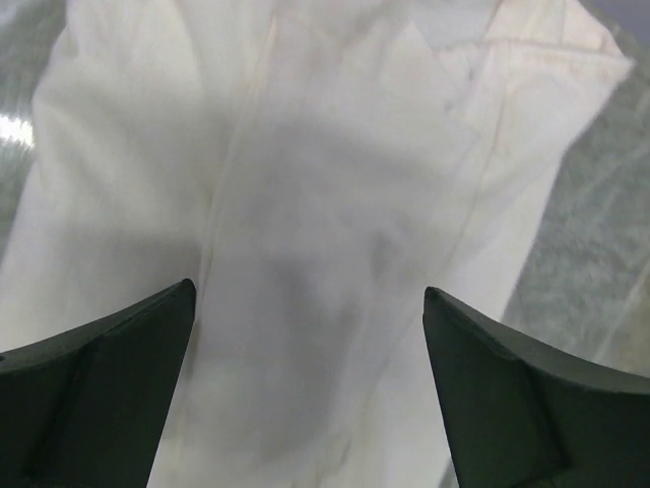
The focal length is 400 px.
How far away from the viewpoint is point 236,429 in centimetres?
18.3

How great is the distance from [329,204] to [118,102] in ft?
0.308

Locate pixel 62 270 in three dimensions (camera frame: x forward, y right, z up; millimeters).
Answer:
(148, -98, -9)

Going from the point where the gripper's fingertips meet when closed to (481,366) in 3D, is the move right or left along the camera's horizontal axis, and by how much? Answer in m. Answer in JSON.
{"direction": "right", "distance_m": 0.044}

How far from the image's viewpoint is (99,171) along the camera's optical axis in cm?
14.6

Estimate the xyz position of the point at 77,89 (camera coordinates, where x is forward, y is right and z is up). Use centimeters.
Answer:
(13.8, -8.7, 5.5)

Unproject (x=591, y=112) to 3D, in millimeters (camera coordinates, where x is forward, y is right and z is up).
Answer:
(237, 162, 81)

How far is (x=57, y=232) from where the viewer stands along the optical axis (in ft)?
0.476

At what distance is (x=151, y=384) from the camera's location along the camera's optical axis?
0.376ft

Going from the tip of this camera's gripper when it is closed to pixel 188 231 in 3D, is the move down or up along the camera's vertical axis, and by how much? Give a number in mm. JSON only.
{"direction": "up", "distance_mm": 24}

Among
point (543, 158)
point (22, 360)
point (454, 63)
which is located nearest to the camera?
point (22, 360)

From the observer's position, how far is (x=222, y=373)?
178 millimetres

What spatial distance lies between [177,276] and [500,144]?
0.584ft

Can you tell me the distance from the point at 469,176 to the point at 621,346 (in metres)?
0.207

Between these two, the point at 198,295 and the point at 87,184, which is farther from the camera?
the point at 198,295

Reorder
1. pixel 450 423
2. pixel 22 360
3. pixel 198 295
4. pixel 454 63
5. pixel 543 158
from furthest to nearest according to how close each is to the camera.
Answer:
pixel 543 158 > pixel 454 63 > pixel 198 295 > pixel 450 423 > pixel 22 360

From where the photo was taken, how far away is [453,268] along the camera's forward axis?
220 mm

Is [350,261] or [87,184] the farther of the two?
[350,261]

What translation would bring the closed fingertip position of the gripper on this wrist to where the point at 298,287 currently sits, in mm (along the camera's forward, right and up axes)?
(37, -6, -1)

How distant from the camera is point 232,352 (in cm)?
17.8

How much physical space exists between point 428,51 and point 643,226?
0.705 feet

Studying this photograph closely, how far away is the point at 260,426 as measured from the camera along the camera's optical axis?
188mm

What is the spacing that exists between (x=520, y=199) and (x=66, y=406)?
0.760ft

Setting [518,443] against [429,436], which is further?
[429,436]

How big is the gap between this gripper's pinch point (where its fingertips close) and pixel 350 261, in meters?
0.050

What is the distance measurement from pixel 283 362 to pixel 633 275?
0.874 feet

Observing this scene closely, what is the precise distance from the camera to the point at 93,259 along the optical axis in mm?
151
